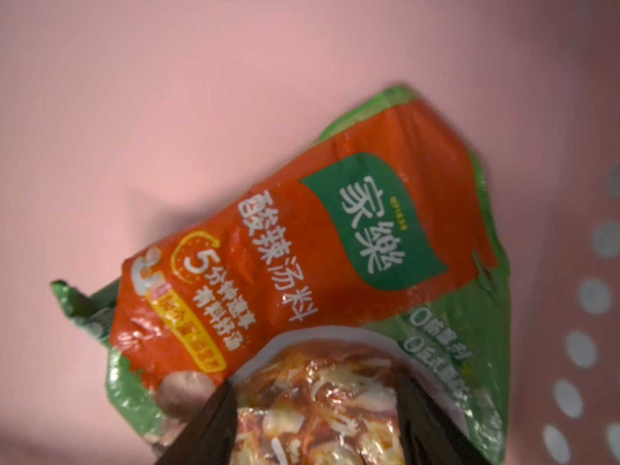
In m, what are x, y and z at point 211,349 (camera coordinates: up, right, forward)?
(-0.034, -0.030, 0.079)

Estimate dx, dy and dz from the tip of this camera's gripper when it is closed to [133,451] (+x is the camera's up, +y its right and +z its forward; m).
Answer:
(-0.033, -0.075, 0.013)

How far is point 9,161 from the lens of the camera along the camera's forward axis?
0.292ft

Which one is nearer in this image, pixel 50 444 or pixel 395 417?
pixel 395 417

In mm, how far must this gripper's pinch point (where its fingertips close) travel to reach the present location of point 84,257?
93

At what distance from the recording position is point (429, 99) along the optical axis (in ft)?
0.27

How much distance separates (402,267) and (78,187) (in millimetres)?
112

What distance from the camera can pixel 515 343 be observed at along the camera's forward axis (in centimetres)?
9.5

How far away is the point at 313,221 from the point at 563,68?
84 millimetres

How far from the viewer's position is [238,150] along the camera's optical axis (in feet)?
0.29

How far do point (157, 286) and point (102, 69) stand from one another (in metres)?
0.07

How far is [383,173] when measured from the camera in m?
0.08

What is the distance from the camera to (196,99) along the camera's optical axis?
85 millimetres

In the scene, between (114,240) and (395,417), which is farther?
(114,240)

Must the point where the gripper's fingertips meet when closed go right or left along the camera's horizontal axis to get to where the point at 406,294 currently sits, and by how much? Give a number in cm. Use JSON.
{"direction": "right", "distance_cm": 3.0}

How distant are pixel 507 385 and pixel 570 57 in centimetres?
9.8

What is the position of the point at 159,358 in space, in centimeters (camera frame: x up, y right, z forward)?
(-3.6, -4.7, 7.9)

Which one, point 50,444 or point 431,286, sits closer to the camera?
point 431,286

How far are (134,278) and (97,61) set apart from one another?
0.07 m

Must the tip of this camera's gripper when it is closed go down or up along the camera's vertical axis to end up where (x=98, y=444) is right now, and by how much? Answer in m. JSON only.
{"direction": "down", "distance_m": 0.031}

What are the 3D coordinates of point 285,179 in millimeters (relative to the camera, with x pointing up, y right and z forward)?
(15, -7, 80)

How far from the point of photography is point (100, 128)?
87 mm

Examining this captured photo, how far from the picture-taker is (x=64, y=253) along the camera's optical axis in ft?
0.31

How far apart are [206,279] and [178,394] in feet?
0.12

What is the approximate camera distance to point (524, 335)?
0.09 m
